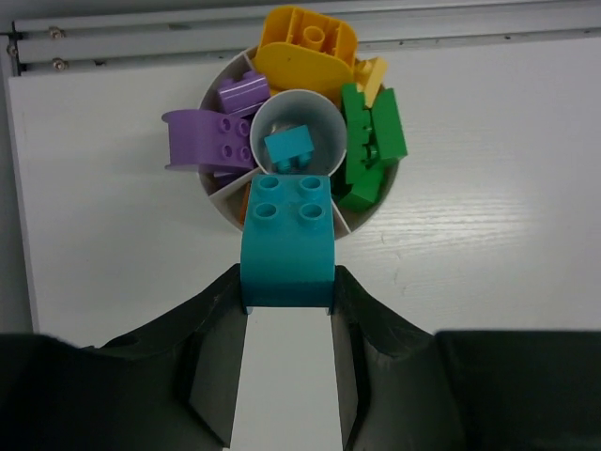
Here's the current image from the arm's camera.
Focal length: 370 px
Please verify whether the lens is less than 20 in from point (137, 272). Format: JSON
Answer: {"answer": true}
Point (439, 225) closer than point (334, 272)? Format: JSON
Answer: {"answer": false}
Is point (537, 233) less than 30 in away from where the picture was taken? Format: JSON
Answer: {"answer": true}
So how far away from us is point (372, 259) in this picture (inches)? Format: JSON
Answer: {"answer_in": 13.9}
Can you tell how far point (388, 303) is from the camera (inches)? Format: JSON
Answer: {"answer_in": 14.0}
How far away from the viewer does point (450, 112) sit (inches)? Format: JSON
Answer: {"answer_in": 13.7}
